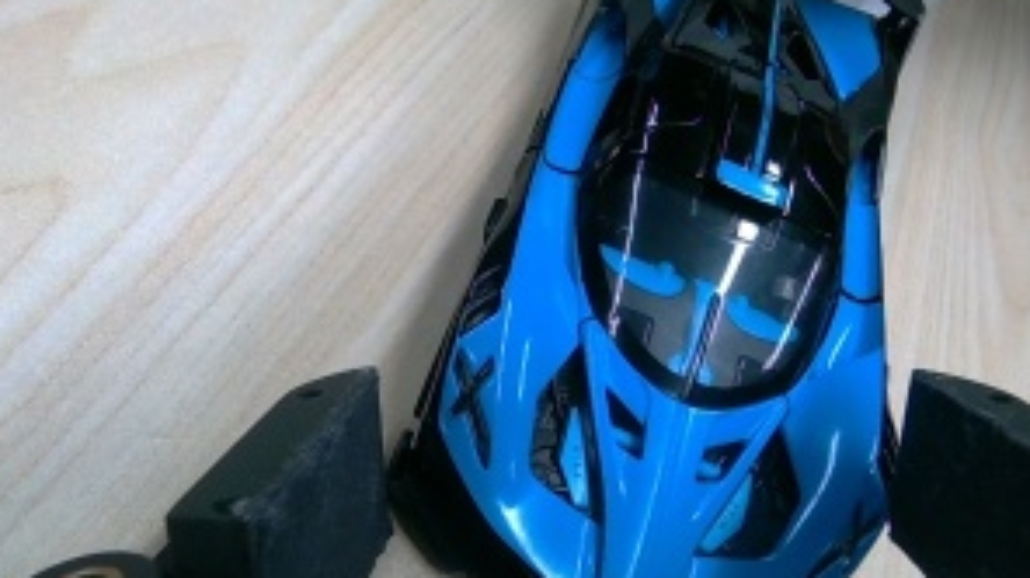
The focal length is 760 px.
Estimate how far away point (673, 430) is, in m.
0.104
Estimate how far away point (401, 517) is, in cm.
10.3
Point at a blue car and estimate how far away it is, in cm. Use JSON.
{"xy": [642, 461], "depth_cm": 10.1}
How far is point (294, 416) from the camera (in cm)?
7.5
